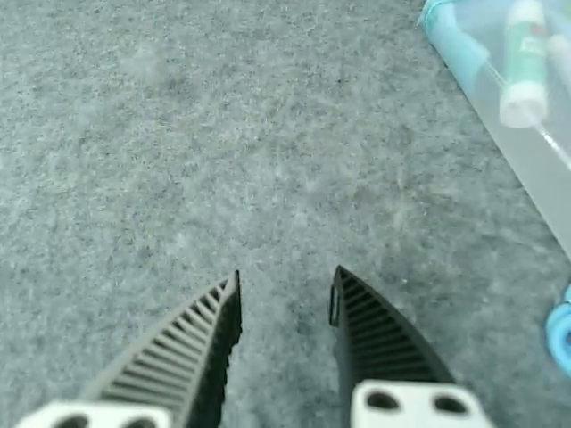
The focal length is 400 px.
Q1. In the actual world, the spot at (434, 69) is how far from the spot at (78, 54)?
A1. about 7.6 inches

Q2. The spot at (488, 365) vs the spot at (78, 54): is the first one nearer the camera?
A2. yes

Q3. If I'm looking through this camera, how far away is the spot at (434, 69)?
A3. about 8.3 inches

Q4. camera to the spot at (507, 273) distance pls
A4. about 6.7 inches

Q5. Please report the distance between the lens and the spot at (384, 79).
A5. about 8.3 inches

